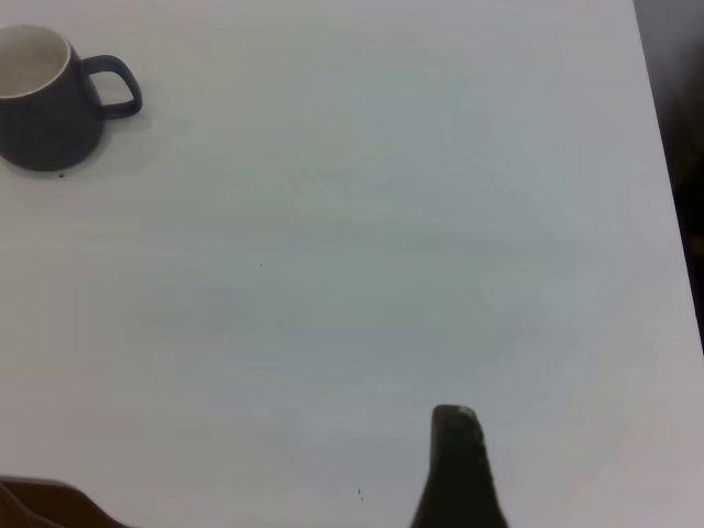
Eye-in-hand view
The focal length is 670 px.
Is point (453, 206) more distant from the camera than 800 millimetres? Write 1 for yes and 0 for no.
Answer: 0
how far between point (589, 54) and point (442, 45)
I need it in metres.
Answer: Around 0.141 metres
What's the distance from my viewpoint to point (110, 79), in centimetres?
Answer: Around 60.8 centimetres
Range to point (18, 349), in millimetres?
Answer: Around 485 millimetres
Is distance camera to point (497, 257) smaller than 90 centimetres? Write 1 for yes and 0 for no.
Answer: 1
